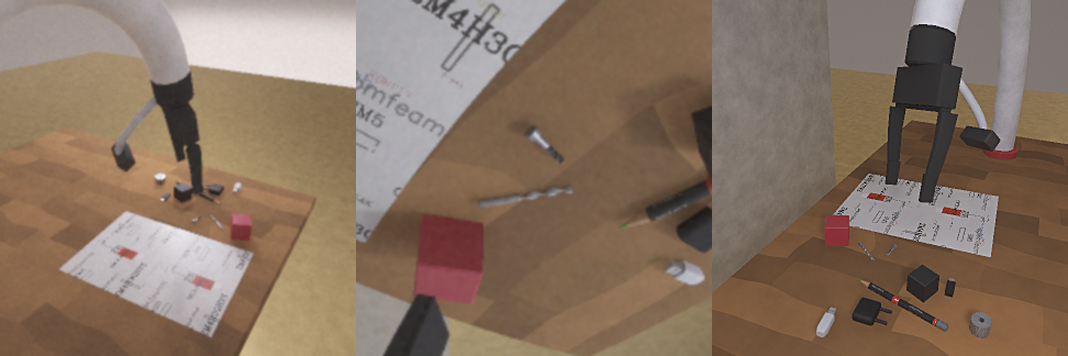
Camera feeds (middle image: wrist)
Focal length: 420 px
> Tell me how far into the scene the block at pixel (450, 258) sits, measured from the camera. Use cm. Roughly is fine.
The camera sees the block at pixel (450, 258) at a depth of 24 cm.
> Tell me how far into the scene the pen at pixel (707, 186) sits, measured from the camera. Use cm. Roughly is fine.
The camera sees the pen at pixel (707, 186) at a depth of 24 cm.
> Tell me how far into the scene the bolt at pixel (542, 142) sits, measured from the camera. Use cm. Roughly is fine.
The camera sees the bolt at pixel (542, 142) at a depth of 21 cm.
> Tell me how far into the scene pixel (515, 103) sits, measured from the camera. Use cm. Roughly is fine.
The camera sees pixel (515, 103) at a depth of 20 cm.
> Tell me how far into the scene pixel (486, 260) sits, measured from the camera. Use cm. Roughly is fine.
The camera sees pixel (486, 260) at a depth of 29 cm.
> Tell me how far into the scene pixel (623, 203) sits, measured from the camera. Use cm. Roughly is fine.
The camera sees pixel (623, 203) at a depth of 26 cm.
